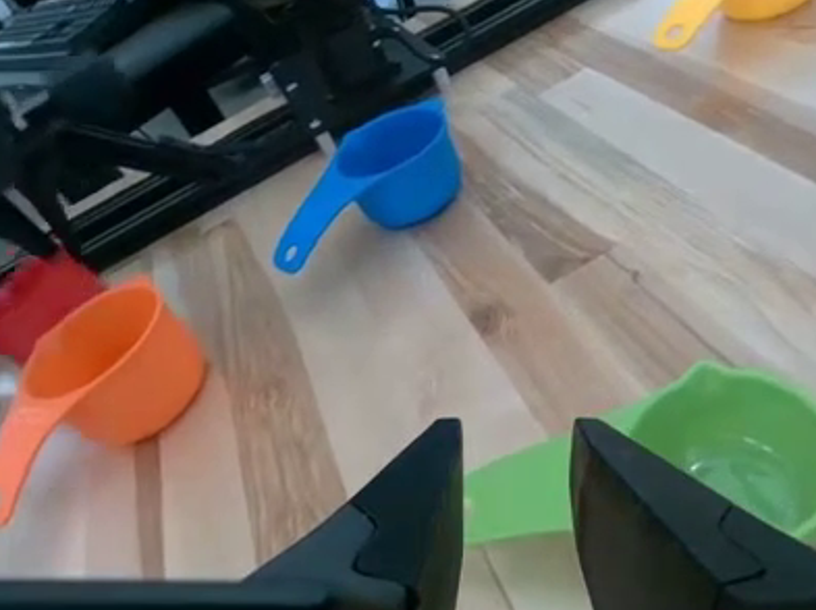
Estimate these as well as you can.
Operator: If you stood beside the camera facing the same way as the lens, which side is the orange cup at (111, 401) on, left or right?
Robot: Left
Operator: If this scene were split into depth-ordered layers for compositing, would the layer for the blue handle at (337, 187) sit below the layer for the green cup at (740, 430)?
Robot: Yes
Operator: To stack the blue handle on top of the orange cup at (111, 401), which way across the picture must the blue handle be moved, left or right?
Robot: Left
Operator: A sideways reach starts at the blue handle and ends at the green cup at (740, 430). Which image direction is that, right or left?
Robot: Right
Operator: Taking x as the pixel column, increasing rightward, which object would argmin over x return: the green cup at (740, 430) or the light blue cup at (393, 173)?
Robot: The light blue cup
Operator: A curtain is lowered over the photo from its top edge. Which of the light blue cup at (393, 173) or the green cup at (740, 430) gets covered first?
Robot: The light blue cup
